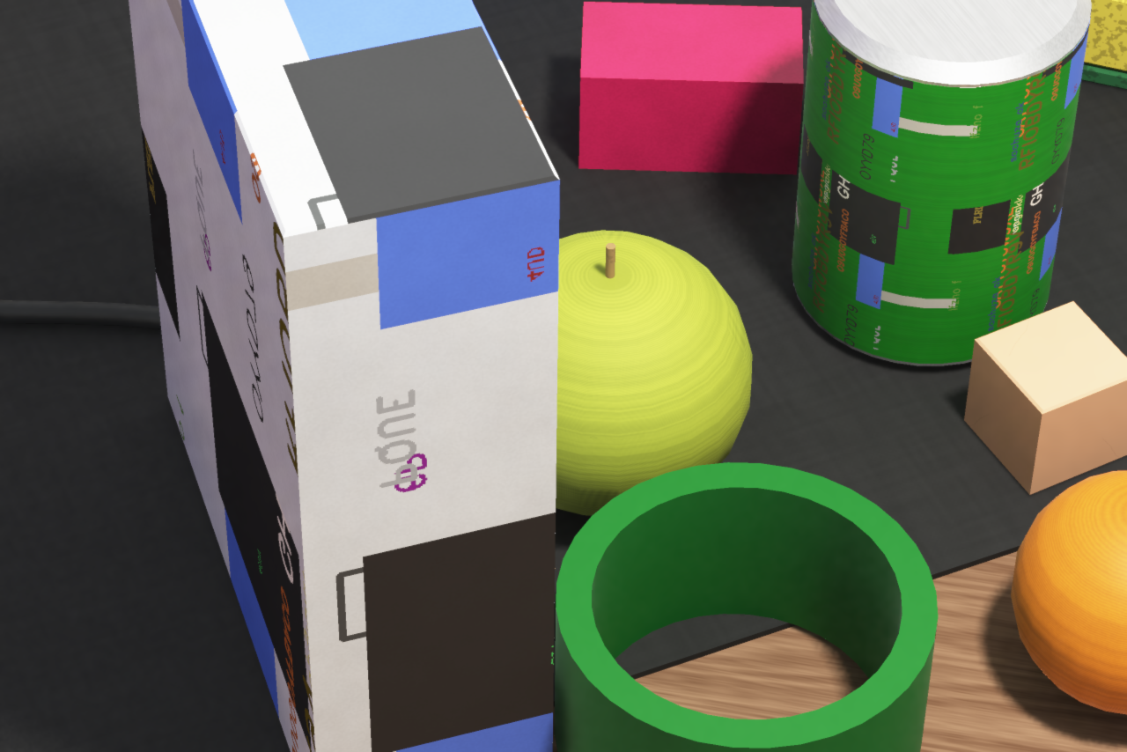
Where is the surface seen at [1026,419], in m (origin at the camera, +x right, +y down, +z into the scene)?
(0.124, 0.012, 0.919)

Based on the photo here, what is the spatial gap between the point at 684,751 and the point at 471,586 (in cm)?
6.6

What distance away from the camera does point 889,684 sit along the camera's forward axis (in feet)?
2.694

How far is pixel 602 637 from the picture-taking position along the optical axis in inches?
34.41

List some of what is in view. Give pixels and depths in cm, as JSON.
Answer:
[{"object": "block", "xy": [690, 88], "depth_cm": 100.4}]

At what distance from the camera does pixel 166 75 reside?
82.0cm

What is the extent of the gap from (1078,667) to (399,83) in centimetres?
24.0

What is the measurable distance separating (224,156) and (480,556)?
0.364 ft

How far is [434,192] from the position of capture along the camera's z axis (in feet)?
2.343

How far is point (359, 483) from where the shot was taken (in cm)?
76.2

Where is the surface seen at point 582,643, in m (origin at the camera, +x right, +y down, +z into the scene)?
(0.005, 0.064, 0.829)

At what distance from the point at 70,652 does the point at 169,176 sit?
0.129m

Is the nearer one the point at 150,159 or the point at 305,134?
the point at 305,134

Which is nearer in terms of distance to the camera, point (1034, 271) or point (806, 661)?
point (806, 661)

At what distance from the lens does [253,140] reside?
0.725m

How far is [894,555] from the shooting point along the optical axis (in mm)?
851

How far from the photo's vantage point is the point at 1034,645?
86.3 cm

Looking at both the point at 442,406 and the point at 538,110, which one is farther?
the point at 538,110
